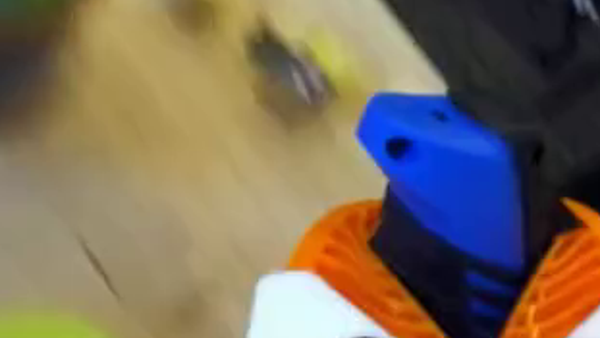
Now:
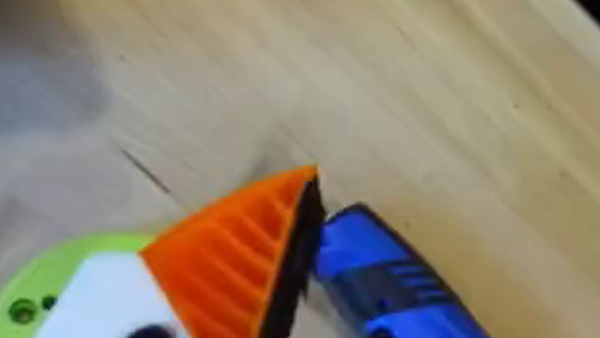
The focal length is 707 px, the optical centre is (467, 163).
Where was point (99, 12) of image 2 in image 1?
[101, 129]
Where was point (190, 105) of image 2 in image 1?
[160, 224]
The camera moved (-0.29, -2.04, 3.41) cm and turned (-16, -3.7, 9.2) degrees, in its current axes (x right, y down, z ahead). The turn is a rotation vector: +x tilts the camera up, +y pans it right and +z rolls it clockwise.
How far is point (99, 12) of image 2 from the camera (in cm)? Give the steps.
In image 1: (101, 129)
Lens distortion: small
With the camera's turn undone = (101, 129) rotated by (16, 3.7, -9.2) degrees = (127, -14)
Shift in x = 127 − 99 = 28 px
Pixels from centre = 127 − 467 = -340 px
Depth = (focal length × move right − pixels from centre × move ahead) / shift = (707 × (-0.29) − (-340) × 3.41) / 28 = (-205.03 − (-1159.4)) / 28 = 954.37 / 28 = 34.1 cm
